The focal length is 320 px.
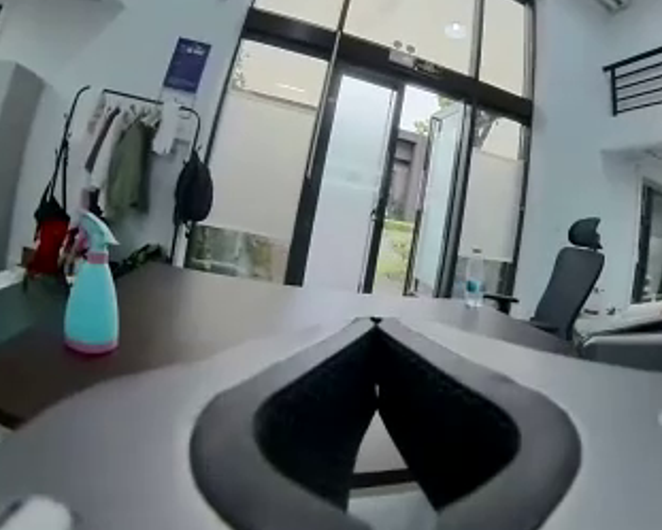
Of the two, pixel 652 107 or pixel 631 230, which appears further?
pixel 631 230

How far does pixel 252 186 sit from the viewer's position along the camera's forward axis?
9.275 feet

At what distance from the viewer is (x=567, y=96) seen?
2968mm

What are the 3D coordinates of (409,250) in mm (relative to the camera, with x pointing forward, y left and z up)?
(3709, -905, 152)

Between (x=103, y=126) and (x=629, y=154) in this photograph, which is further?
(x=629, y=154)

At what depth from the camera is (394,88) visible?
9.334 ft

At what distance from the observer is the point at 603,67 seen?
300.7cm

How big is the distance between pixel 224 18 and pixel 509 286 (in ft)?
13.60

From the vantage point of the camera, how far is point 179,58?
7.096 ft

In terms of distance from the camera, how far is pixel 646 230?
13.439 ft

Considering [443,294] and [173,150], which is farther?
[443,294]

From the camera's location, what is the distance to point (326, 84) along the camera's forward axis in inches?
105.60

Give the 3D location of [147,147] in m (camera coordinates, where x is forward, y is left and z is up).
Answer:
(2.069, 1.322, 0.750)

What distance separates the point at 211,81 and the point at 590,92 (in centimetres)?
460.2

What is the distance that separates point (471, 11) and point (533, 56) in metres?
1.05

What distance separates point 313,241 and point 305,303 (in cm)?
214.7

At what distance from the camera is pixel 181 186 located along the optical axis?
215.0 cm

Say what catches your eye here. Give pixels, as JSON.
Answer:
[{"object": "spray bottle", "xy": [94, 296]}]
